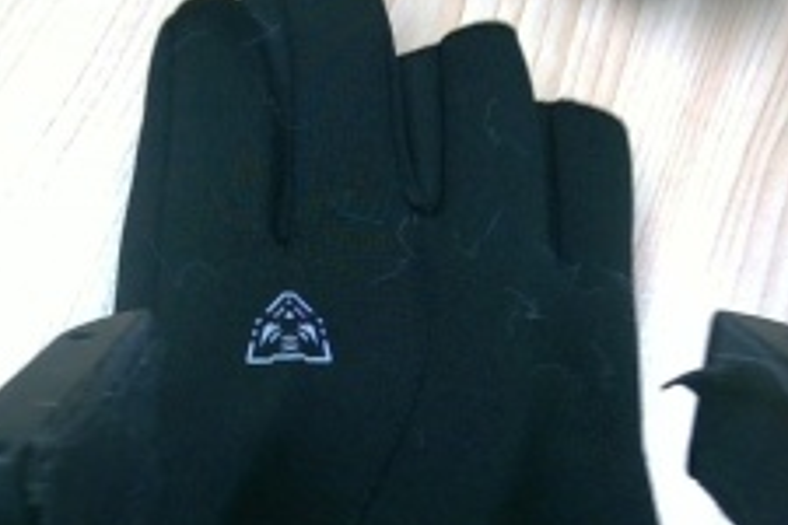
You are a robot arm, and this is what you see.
how far away is the small pale triangular logo at [288, 334] from the camera in this shot
Report lengths in centimetres. Roughly is fine. Number only.
16
